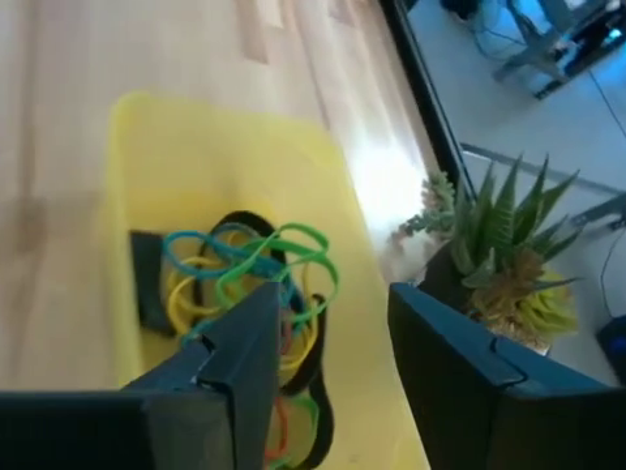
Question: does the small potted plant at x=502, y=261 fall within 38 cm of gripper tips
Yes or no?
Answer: Yes.

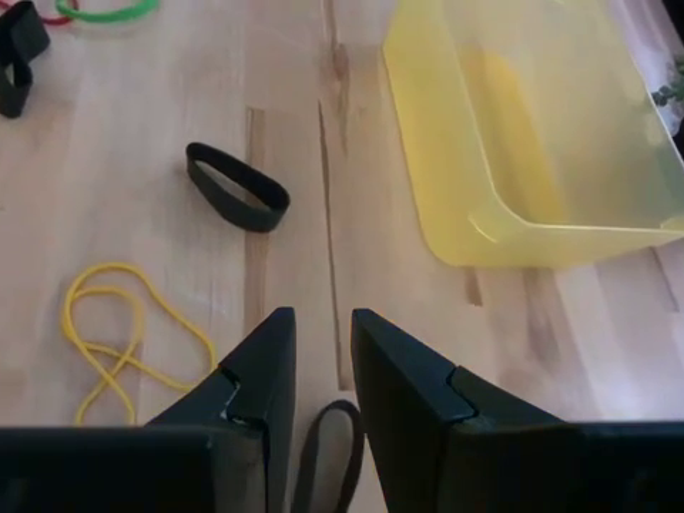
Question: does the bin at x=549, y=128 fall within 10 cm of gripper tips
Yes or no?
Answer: No.

